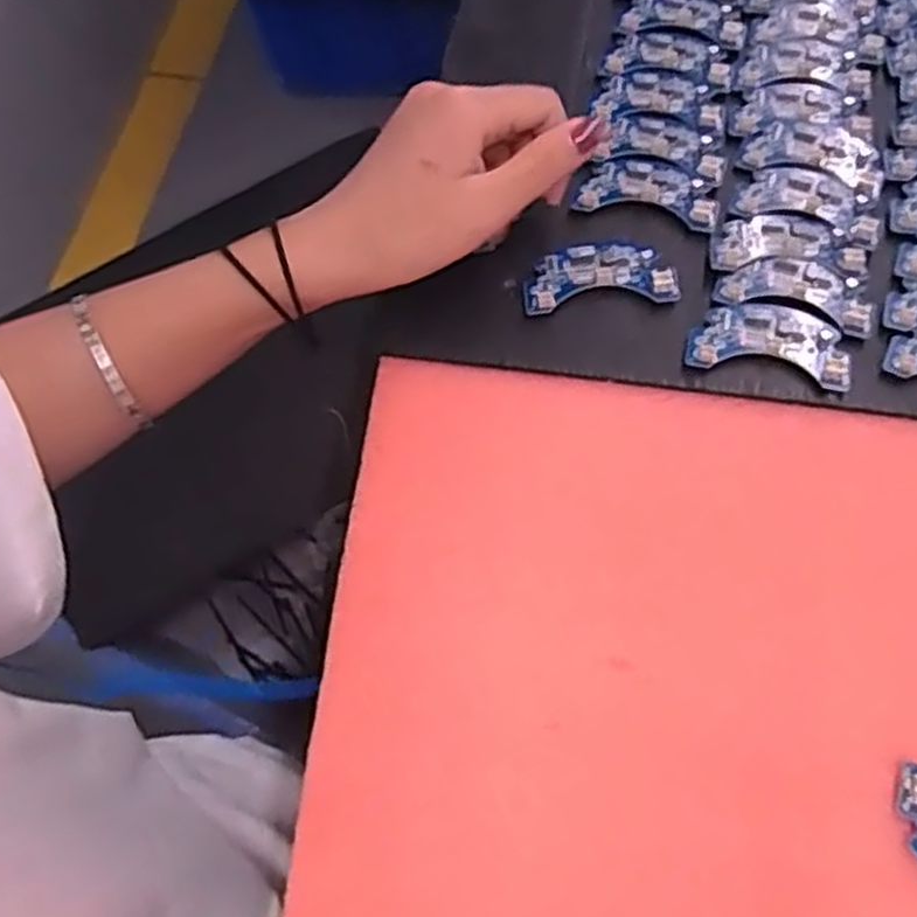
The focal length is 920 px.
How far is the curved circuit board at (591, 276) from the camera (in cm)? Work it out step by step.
Edges: (522, 287), (676, 273)
Real size ≈ 6.8 cm
Size in the image = sqrt((676 - 522)^2 + (287 - 273)^2) = 155 px
Distance from the camera = focal length * real size / size in the image = 920 * 6.8 / 155 = 40.4 cm
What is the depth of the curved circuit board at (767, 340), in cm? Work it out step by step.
Edges: (692, 331), (850, 358)
Real size ≈ 6.6 cm
Size in the image = sqrt((850 - 692)^2 + (358 - 331)^2) = 160 px
Distance from the camera = focal length * real size / size in the image = 920 * 6.6 / 160 = 38.0 cm
